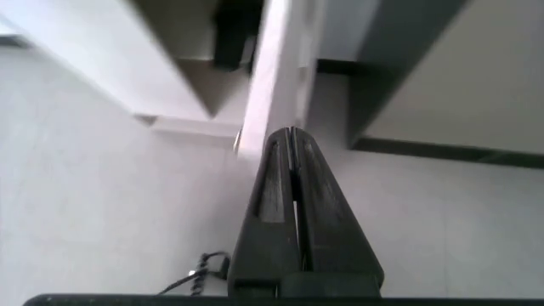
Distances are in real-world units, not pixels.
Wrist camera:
Prompt: How far are pixel (251, 33) and pixel (50, 36) from each other?
Response: About 41.1 centimeters.

Prompt: How far is pixel (123, 88) located from pixel (119, 95)?
Response: About 5.9 centimeters.

Prompt: How far off is pixel (119, 95) from whoever took this picture?
Response: About 81.5 centimeters.

Prompt: Tell me the distance from the camera to pixel (63, 40).
Response: About 57.1 centimeters.

Prompt: Check whether the distance from the camera to pixel (105, 61) is below 100 centimeters. Yes or no?
Response: Yes.

Prompt: need distance pixel (63, 40) to pixel (81, 48)
Response: About 3.2 centimeters.

